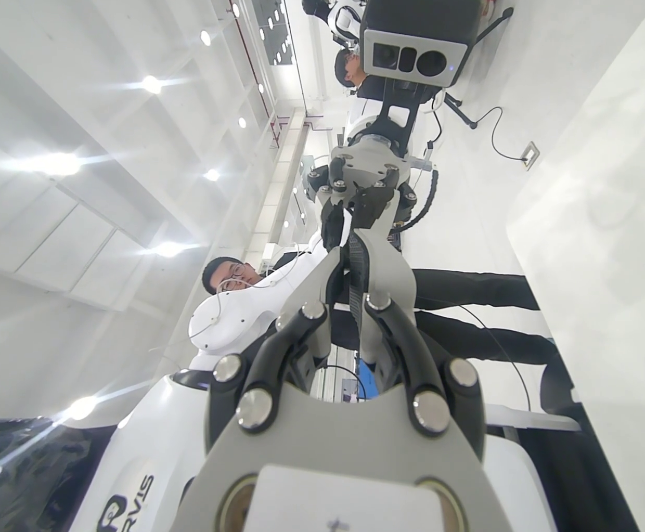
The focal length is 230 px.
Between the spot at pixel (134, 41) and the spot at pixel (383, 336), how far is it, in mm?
Just about 4874 mm.
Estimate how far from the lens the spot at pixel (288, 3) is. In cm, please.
Maybe 408.4 cm.
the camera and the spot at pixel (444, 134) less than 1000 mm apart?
No.
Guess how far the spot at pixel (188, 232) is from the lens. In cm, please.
Approximately 405.7 cm.
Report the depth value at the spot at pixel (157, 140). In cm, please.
It's about 346.9 cm away.
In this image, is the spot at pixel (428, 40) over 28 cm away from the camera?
No.
